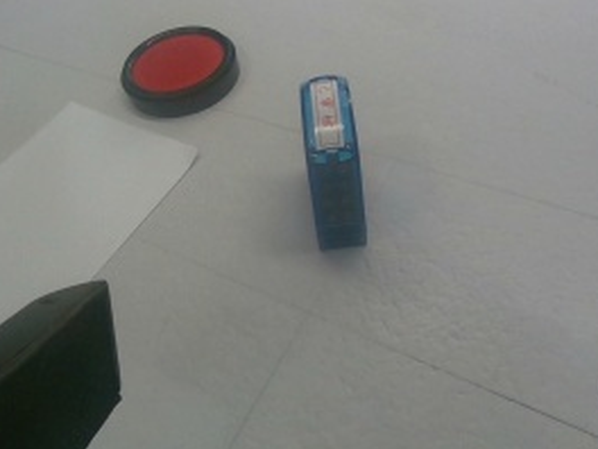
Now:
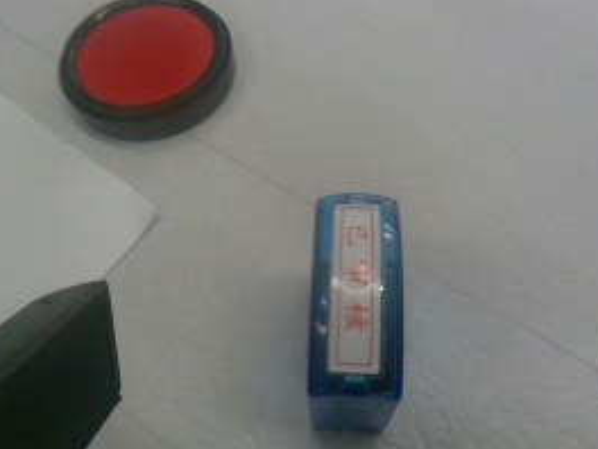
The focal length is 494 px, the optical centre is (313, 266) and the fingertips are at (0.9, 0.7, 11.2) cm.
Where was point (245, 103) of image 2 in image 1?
[249, 84]
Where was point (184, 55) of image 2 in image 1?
[204, 59]
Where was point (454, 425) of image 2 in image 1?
[414, 234]
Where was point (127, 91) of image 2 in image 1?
[168, 83]
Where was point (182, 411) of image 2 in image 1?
[231, 255]
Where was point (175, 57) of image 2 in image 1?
[198, 61]
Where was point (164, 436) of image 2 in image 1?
[221, 270]
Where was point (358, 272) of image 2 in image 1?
[329, 121]
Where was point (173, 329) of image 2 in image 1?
[218, 213]
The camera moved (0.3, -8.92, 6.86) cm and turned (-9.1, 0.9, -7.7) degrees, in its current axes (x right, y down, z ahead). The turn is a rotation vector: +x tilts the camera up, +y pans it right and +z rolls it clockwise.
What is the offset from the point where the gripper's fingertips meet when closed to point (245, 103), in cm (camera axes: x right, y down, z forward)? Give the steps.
Same point in image 1: (249, 84)
Lens distortion: small
Corrected for the turn = (249, 84) rotated by (9.1, -0.9, 7.7) degrees = (268, -20)
Disparity in y = -20 - 103 = -123 px
Pixels from centre = -20 - 266 = -286 px
Depth = (focal length * move down - pixels from centre * move ahead) / disparity = (494 * (-8.92) - (-286) * 6.86) / (-123) = (-4406.48 - (-1961.96)) / (-123) = -2444.52 / (-123) = 19.9 cm
Right of the camera = (x - centre x) * depth / focal length = (245 - 313) * 19.9 / 494 = -2.7 cm
Down from the camera = (y - centre y) * depth / focal length = (103 - 266) * 19.9 / 494 = -6.6 cm
Offset = (right, down, depth) - fingertips = (-2.7, -6.6, 19.9) - (0.9, 0.7, 11.2) = (-3.6, -7.3, 8.7) cm
Between the fingers? no
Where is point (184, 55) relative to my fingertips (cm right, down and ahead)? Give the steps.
Same point in image 1: (204, 59)
Lens distortion: small
Corrected for the turn = (204, 59) rotated by (9.1, -0.9, 7.7) degrees = (223, -56)
Disparity in y = -56 - 55 = -111 px
Pixels from centre = -56 - 266 = -322 px
Depth = (focal length * move down - pixels from centre * move ahead) / disparity = (494 * (-8.92) - (-322) * 6.86) / (-111) = (-4406.48 - (-2208.92)) / (-111) = -2197.56 / (-111) = 19.8 cm
Right of the camera = (x - centre x) * depth / focal length = (184 - 313) * 19.8 / 494 = -5.2 cm
Down from the camera = (y - centre y) * depth / focal length = (55 - 266) * 19.8 / 494 = -8.5 cm
Offset = (right, down, depth) - fingertips = (-5.2, -8.5, 19.8) - (0.9, 0.7, 11.2) = (-6.1, -9.2, 8.6) cm
Between the fingers? no
